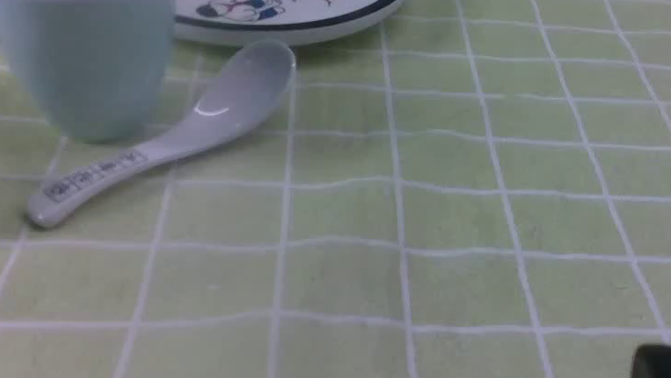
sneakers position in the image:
Sneakers not found
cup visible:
Yes
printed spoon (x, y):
(192,119)
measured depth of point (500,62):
44 cm
